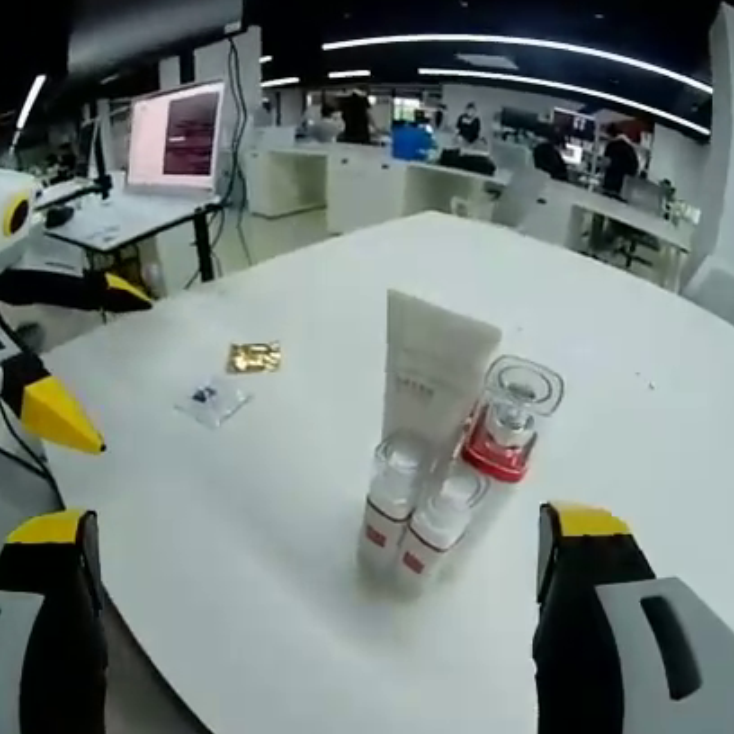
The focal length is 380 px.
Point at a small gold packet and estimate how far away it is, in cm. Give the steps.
Location: (245, 357)
Edge pixels: (228, 359), (280, 356)
Span in pixels = sqrt((280 - 228)^2 + (359 - 356)^2) = 52 px
Real span: about 6.6 cm
Depth = focal length * real span / span in pixels = 380 * 6.6 / 52 = 48.2 cm
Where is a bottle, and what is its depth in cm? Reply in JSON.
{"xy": [402, 456], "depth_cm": 18.5}
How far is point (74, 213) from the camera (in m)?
0.720
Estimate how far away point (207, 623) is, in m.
0.202
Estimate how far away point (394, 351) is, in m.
0.196
